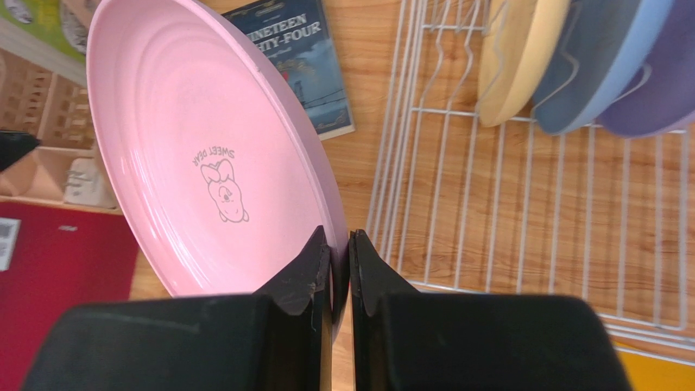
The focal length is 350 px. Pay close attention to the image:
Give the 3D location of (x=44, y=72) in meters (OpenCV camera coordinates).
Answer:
(-0.416, -0.170, 0.483)

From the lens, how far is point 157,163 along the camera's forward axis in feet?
0.717

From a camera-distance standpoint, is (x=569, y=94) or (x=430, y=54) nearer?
(x=569, y=94)

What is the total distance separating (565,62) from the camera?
1.090 ft

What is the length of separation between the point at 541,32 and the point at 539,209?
204 millimetres

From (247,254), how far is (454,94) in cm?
31.9

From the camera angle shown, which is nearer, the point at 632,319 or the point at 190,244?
the point at 190,244

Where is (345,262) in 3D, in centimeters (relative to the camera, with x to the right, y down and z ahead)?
(0.1, 2.4, 12.2)

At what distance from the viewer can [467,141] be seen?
0.400 meters

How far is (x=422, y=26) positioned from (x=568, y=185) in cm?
24.9

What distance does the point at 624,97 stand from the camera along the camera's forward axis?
0.326 metres

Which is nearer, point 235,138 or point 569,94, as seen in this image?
point 235,138

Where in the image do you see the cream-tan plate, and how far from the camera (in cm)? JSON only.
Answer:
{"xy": [518, 57], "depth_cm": 25.6}

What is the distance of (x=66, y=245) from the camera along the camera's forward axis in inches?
18.77

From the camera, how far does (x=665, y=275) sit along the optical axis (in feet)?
1.119

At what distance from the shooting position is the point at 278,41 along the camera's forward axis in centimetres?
44.7

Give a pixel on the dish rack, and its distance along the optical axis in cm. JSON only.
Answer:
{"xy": [530, 203], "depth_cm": 37.7}

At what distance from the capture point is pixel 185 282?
226mm

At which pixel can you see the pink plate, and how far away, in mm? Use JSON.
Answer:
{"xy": [204, 146], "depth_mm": 190}

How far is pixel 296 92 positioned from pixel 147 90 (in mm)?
250
